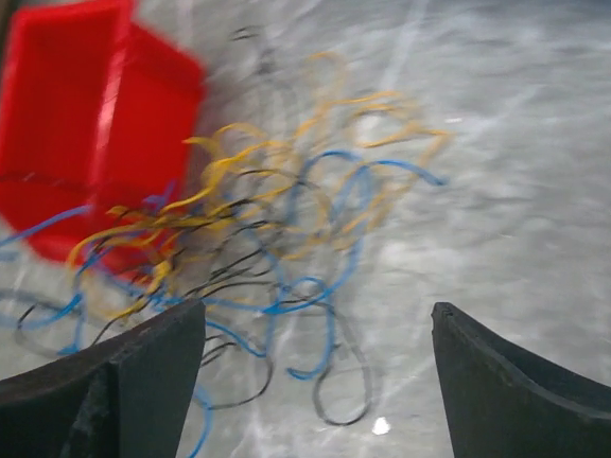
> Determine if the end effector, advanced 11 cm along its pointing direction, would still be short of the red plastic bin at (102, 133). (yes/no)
yes
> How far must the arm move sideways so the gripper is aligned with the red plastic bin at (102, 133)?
13.5 cm left
